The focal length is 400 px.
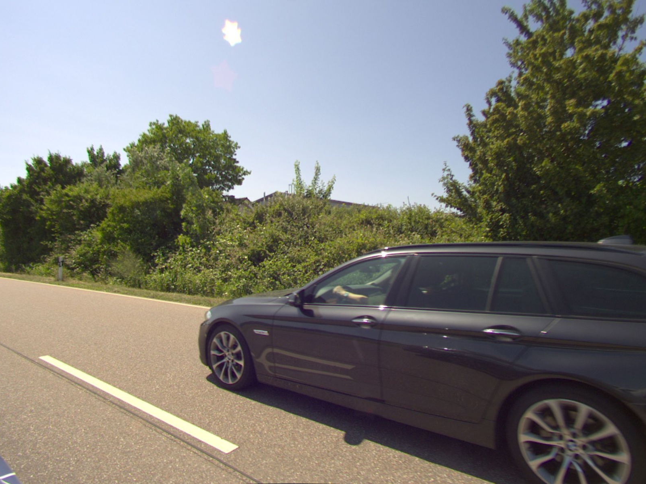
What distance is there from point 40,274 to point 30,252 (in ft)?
19.9

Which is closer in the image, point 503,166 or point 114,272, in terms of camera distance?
point 503,166

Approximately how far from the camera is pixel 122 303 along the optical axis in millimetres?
10577

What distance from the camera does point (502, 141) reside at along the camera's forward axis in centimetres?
950

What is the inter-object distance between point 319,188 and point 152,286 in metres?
10.3

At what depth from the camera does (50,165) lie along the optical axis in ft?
91.5

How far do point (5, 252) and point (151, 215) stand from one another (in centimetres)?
1916

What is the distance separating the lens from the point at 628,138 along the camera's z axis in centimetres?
800

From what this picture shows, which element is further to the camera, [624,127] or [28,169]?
[28,169]

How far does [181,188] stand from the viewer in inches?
711

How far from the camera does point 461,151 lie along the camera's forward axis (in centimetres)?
1157

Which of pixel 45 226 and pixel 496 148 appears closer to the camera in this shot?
pixel 496 148

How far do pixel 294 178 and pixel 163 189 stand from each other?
7.57 metres

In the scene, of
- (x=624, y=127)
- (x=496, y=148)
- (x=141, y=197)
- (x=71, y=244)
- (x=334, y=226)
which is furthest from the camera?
(x=71, y=244)

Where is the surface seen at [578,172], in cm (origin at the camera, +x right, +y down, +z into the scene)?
(502, -133, 834)

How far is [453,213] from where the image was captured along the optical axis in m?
13.8

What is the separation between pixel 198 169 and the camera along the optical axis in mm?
33563

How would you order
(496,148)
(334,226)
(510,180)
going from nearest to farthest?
(510,180) < (496,148) < (334,226)

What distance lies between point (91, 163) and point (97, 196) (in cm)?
1084

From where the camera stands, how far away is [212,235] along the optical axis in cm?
1746

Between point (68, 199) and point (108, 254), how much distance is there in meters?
7.01

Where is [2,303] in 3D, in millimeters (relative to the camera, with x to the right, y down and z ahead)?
(-8984, 1681, 10670)

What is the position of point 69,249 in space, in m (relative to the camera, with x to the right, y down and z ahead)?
(-14.62, 0.44, 22.20)
